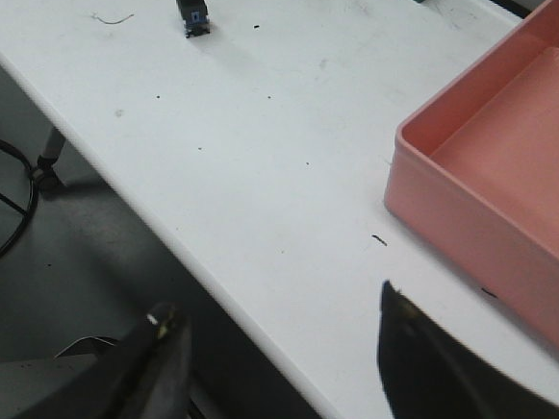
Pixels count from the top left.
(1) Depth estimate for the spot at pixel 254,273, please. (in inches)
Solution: 15.9 in.
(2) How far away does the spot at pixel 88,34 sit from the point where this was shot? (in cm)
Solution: 53.5 cm.
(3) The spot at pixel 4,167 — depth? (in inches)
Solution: 51.1 in.
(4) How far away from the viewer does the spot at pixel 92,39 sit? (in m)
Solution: 0.531 m.
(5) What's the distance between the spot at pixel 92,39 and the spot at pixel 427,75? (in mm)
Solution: 373 mm.
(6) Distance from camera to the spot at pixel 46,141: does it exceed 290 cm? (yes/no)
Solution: No.
